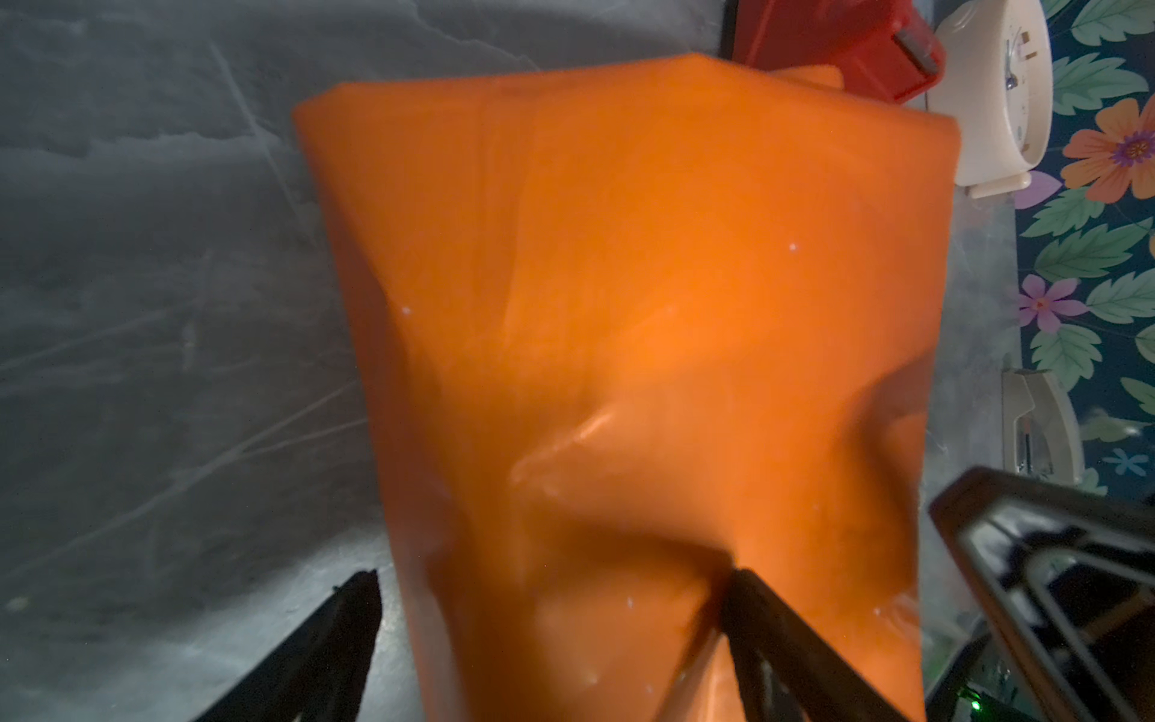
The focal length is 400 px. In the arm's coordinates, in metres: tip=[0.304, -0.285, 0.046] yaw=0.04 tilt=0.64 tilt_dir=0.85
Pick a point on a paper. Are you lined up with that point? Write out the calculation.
Paper: at (624, 281)
Where the gripper would land if lowered straight down: (553, 599)
Offset right in the image ≈ 0.000 m
Offset up in the image ≈ 0.064 m
Image right, in the arm's axes = (cos(yaw), sin(yaw)) = (cos(0.04), sin(0.04)) = (0.999, 0.040)
Image up, in the arm's axes = (-sin(yaw), cos(yaw)) = (-0.040, 0.999)
Move = offset right × image right + offset up × image up = 0.000 × (0.999, 0.040) + 0.064 × (-0.040, 0.999) = (-0.003, 0.064) m
New position = tip + move = (0.304, -0.285) + (-0.003, 0.064) = (0.301, -0.221) m
Distance to move = √((-0.003)² + 0.064²) = 0.064 m
Lined up (within 0.02 m)? 0.064 ≥ 0.02, so no
